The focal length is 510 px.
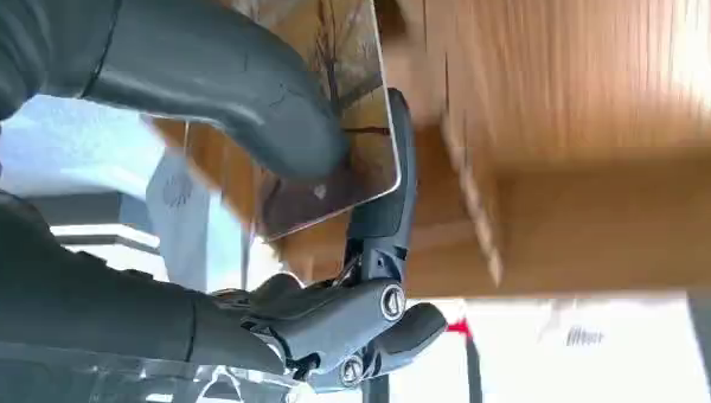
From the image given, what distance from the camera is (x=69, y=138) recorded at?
2.33 meters

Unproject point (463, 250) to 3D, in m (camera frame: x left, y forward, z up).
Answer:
(-0.052, 0.249, -0.024)

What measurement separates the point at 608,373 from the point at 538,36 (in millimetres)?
813

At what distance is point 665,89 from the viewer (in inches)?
8.02

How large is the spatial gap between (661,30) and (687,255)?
10.1 cm

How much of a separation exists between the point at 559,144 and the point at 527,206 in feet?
0.11

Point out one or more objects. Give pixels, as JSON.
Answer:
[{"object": "card", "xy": [332, 96]}]

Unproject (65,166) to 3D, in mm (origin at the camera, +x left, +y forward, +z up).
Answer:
(1518, 2669, 184)

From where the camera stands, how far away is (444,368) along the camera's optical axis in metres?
3.25

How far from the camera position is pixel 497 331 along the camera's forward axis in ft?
2.92

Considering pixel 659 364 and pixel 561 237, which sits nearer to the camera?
pixel 561 237

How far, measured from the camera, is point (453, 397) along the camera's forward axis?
10.456ft

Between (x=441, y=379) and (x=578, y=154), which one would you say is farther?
(x=441, y=379)

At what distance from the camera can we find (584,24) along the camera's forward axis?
7.29 inches

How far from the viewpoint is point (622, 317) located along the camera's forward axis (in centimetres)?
85.4

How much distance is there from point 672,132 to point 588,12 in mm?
76

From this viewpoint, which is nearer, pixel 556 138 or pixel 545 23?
pixel 545 23

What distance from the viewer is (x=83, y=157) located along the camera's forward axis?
254.8 centimetres
